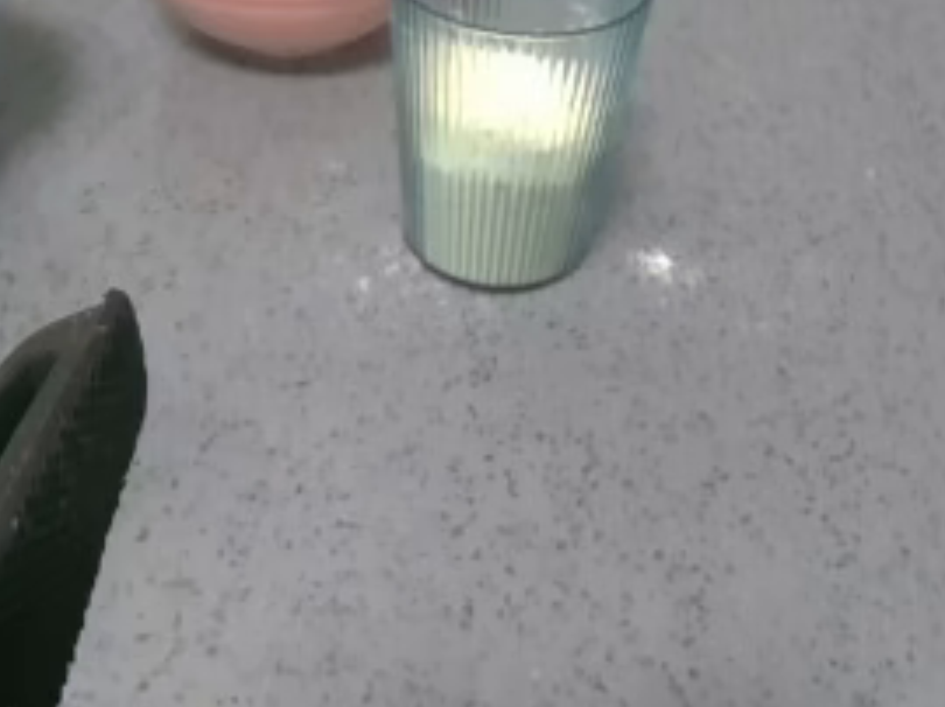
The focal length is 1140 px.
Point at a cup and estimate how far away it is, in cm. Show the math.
Location: (523, 99)
Edge pixels: (397, 96), (631, 96)
Size in pixels = 631 - 397 = 234 px
True size ≈ 7.6 cm
Depth = focal length · true size / size in pixels = 1140 · 7.6 / 234 = 37.0 cm
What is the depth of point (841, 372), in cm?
39.5
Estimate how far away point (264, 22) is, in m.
0.464
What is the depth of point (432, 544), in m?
0.340
